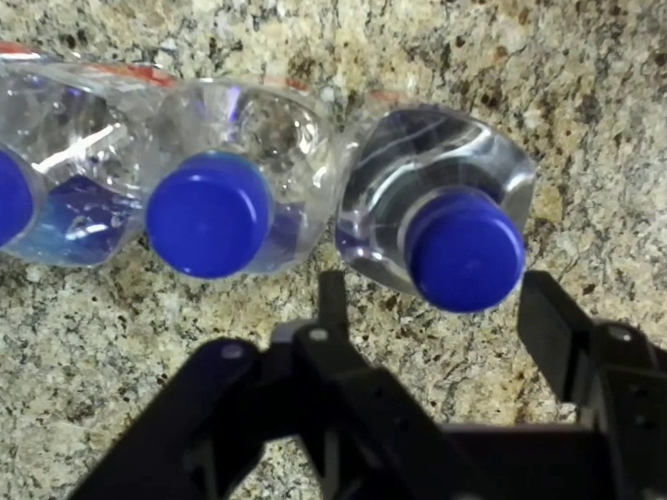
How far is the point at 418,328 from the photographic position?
34.6cm

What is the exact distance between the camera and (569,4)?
0.943 feet

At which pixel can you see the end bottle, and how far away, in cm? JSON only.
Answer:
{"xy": [436, 184], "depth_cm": 16.5}

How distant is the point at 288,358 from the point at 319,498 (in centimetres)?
30.5

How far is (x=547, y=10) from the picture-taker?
0.288m

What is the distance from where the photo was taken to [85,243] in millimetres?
185

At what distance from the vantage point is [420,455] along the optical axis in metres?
0.078

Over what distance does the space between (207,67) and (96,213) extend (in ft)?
0.477

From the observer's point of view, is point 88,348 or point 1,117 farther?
point 88,348

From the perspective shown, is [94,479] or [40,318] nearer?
[94,479]

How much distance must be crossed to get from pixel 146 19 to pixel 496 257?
239 millimetres

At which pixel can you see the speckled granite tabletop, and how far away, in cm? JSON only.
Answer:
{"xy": [40, 357], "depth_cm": 35.4}

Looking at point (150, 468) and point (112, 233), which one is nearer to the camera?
point (150, 468)

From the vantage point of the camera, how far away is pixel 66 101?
0.180 metres

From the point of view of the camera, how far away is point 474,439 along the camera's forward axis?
0.092 metres

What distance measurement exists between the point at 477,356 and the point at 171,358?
0.196m

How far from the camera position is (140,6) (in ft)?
0.946

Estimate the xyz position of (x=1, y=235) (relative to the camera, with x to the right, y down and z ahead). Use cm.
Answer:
(-8.6, -0.4, 14.4)

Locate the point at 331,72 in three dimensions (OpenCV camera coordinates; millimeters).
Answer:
(-1, -95, 298)
